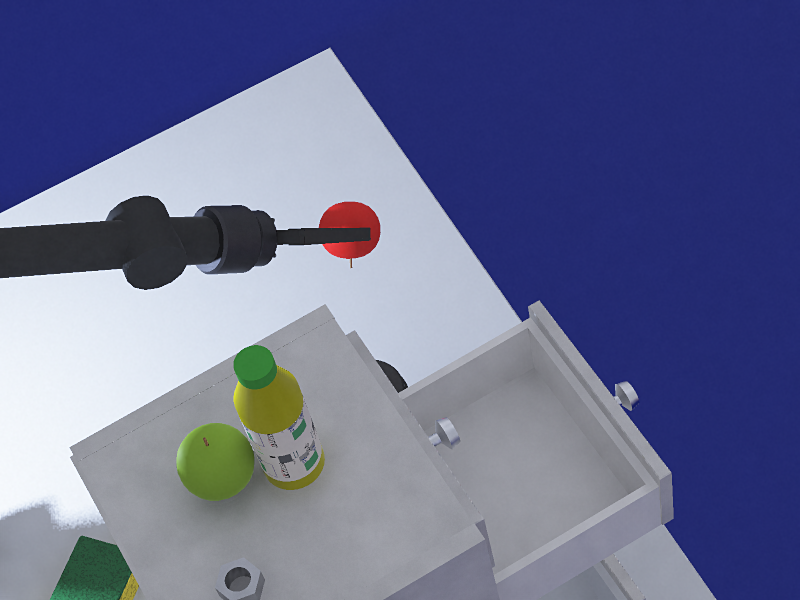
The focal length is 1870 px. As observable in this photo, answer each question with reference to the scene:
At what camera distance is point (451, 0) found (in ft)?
12.286

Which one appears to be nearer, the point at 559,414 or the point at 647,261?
the point at 559,414

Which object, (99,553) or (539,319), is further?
(99,553)

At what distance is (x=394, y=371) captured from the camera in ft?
6.617

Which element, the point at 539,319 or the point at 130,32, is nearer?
the point at 539,319

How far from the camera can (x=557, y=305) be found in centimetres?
332.3

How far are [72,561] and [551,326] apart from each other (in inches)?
26.98

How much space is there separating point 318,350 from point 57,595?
651mm

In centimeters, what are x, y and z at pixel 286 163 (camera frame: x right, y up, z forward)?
(-14.4, 17.3, 237.7)

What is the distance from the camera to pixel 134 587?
6.797 feet

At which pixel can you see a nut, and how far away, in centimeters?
[235,572], 143.9 centimeters

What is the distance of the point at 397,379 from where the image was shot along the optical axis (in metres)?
2.011

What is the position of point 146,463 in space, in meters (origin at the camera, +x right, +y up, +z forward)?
(-0.205, -0.132, 1.513)

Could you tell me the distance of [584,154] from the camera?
3.493 m

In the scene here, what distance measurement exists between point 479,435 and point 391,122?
1.929m

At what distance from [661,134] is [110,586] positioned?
1.768 meters

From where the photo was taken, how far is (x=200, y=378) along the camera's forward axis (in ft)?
5.083

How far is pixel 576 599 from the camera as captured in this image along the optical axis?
186.5 cm
